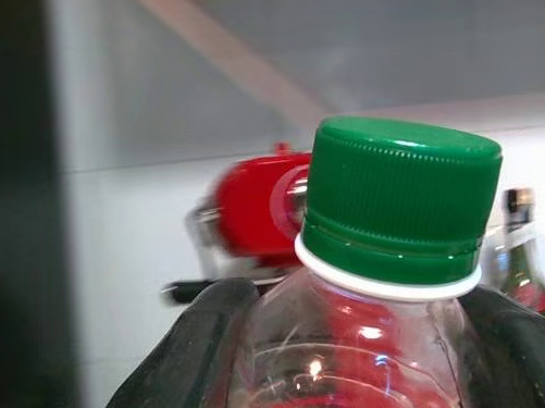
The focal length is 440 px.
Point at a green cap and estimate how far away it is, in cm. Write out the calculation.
Location: (401, 192)
Edge pixels: (308, 187), (486, 216)
Apparent size = √((486 - 308)² + (216 - 187)²) = 180 px
Physical size ≈ 2.7 cm
Depth = focal length × physical size / apparent size = 440 × 2.7 / 180 = 6.6 cm
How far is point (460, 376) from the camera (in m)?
0.075
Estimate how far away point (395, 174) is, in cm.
6.1
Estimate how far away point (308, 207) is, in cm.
7.2
